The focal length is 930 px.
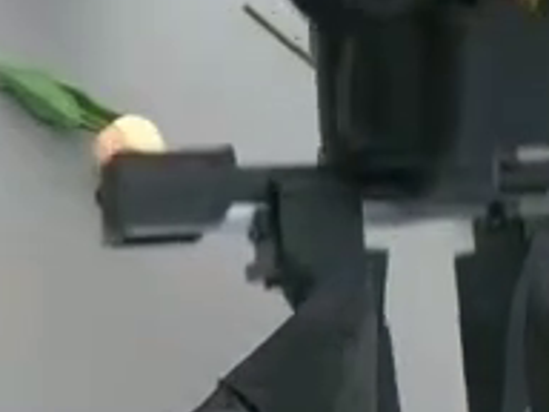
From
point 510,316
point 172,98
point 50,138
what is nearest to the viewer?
point 510,316

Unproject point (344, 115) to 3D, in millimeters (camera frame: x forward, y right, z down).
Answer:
(244, 19, -24)

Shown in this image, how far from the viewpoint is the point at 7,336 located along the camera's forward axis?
16.06 inches

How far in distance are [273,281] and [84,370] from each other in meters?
0.164

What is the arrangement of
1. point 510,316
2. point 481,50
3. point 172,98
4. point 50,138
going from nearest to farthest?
point 481,50
point 510,316
point 50,138
point 172,98

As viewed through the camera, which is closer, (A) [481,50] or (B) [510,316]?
(A) [481,50]

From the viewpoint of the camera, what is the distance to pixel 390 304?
45.3 cm

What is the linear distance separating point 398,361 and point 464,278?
0.162 meters

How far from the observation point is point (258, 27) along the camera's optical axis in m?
0.653

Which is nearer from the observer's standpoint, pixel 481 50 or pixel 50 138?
pixel 481 50

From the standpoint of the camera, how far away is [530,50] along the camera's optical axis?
20.0 cm

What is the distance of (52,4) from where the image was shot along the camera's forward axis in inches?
24.92

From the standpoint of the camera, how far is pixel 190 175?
23.5cm

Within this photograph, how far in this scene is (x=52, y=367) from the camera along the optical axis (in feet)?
1.309

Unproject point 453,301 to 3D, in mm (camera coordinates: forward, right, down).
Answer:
(462, 91, 48)

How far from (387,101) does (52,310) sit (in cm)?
24.3

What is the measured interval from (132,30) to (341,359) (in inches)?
22.27

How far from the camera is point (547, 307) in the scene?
9.5 cm

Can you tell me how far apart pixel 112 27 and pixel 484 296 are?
0.421m

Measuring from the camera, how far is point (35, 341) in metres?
0.408

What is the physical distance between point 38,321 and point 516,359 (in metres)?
0.232

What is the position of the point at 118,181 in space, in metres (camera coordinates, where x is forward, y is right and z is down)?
(0.230, -0.037, -0.006)
